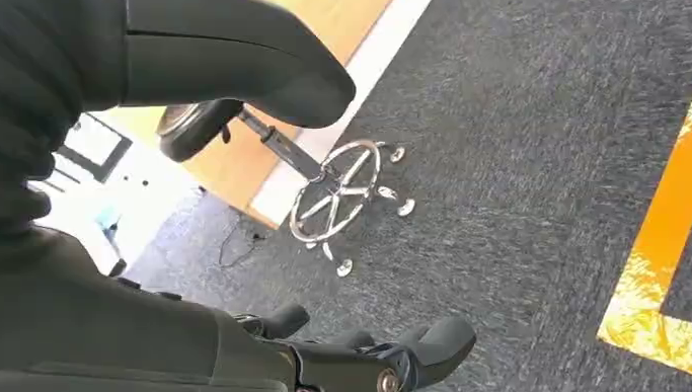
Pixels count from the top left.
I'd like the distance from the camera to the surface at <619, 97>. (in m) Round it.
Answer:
0.74m
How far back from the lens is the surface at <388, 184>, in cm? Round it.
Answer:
108cm
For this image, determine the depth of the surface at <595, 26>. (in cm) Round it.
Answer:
87cm
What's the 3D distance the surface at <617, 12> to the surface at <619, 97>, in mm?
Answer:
224mm
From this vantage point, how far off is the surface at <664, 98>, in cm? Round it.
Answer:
69cm
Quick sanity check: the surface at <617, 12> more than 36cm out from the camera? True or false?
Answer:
True
